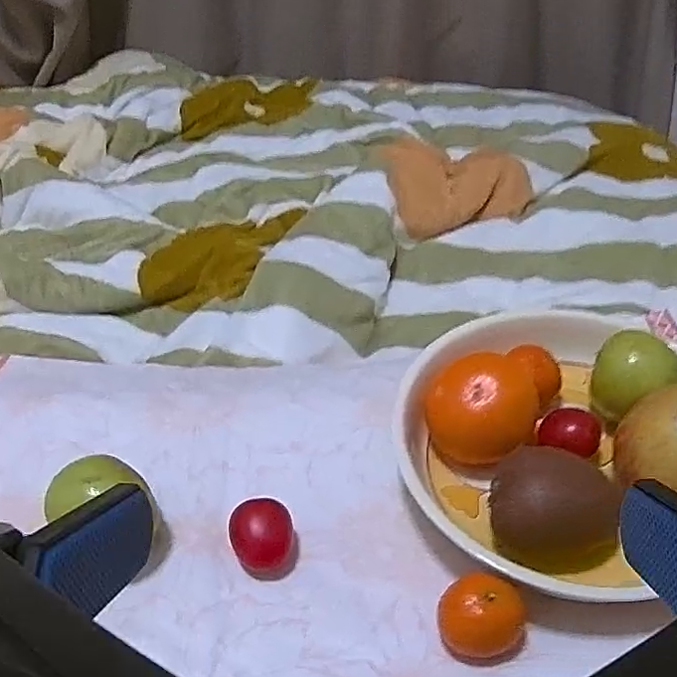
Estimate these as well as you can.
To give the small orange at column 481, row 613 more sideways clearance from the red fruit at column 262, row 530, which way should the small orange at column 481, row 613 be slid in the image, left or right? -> right
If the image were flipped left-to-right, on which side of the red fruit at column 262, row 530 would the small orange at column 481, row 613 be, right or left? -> left
